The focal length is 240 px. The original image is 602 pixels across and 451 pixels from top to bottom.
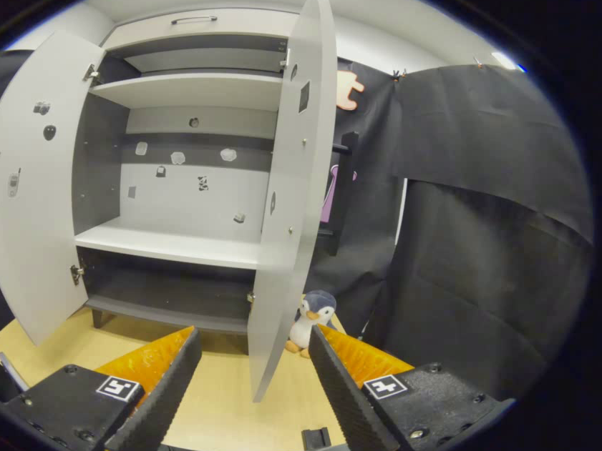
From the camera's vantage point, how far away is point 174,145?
1.787ft

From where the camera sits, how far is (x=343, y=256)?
116.1 cm

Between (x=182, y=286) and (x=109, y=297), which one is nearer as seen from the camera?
(x=109, y=297)

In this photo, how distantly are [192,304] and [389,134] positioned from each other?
121.0cm

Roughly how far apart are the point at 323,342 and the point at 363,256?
110.3cm

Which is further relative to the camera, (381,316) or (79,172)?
(381,316)

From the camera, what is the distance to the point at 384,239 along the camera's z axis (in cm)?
115.6

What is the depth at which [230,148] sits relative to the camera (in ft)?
1.917

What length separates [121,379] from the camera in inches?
1.90

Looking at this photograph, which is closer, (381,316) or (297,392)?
(297,392)

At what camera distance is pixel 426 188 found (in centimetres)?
84.6

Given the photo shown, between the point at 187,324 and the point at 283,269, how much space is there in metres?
0.431

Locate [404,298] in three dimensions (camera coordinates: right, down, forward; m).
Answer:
(0.486, 0.354, 0.922)

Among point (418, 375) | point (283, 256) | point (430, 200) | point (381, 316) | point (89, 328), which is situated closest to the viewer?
point (418, 375)

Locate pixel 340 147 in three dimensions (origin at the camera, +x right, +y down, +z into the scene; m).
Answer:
(0.044, -0.091, 0.225)

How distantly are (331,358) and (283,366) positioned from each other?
625 mm

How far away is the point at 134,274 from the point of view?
2.001 ft

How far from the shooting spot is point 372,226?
3.734 feet

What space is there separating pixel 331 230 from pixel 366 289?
1.085 meters

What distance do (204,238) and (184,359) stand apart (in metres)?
0.517

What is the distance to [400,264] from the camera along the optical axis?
101.0cm

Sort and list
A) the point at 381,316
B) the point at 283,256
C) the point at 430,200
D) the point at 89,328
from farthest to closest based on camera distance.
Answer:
1. the point at 381,316
2. the point at 430,200
3. the point at 89,328
4. the point at 283,256

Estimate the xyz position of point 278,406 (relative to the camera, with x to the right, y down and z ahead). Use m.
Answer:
(-0.021, 0.529, 0.419)
